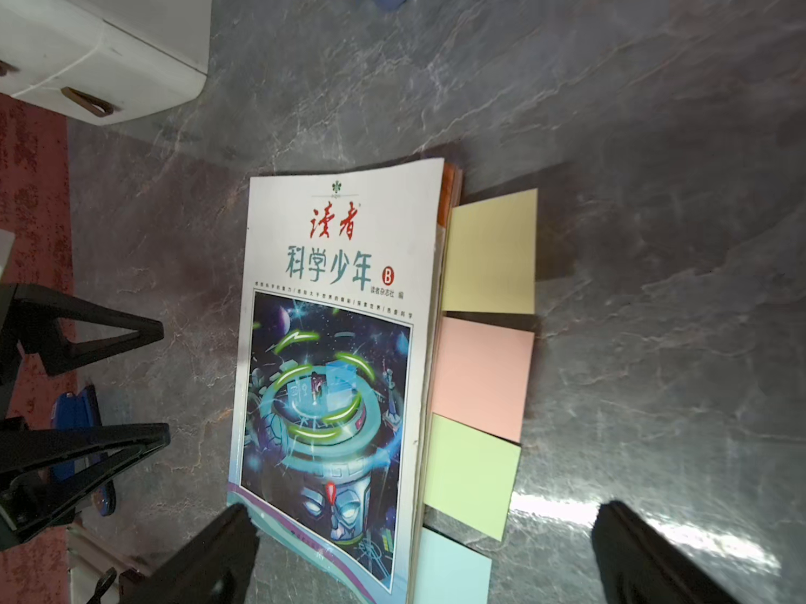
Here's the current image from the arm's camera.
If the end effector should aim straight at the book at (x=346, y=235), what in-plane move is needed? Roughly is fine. 5 cm left / 2 cm up
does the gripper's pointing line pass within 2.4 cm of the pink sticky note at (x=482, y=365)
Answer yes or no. no
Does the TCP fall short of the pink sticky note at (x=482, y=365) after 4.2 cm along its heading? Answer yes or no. yes
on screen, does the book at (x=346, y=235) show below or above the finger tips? above
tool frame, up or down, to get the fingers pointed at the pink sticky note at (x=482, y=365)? down
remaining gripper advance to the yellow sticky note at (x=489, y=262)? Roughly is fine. 13 cm
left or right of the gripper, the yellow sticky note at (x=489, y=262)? right
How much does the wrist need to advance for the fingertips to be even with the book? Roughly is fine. 19 cm
